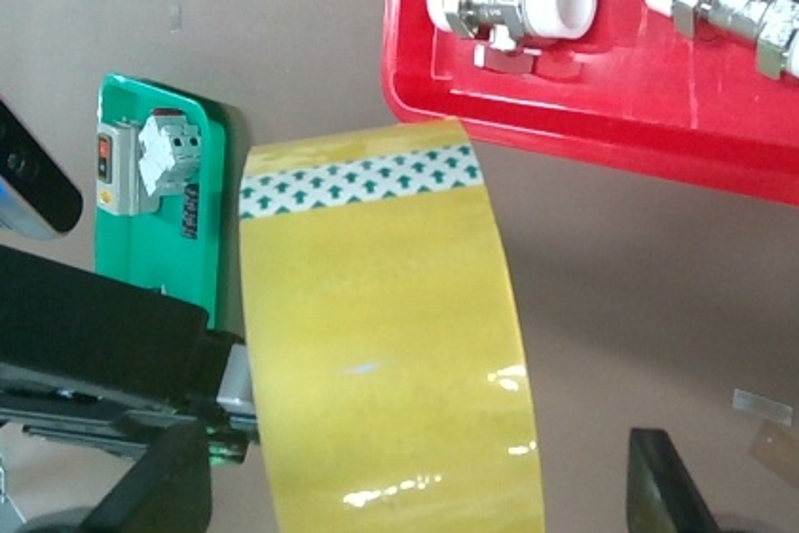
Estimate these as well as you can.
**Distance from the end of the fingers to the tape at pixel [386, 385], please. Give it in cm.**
3 cm

